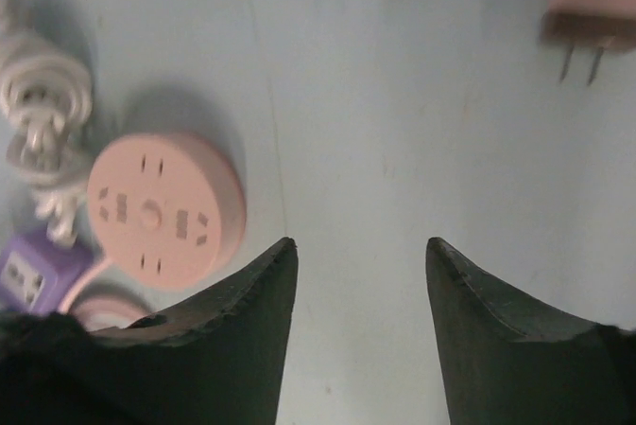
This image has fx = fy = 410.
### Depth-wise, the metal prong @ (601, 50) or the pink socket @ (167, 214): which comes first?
the metal prong

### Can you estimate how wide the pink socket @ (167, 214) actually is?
103 millimeters

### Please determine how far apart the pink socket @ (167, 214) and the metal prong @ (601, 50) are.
255 millimeters

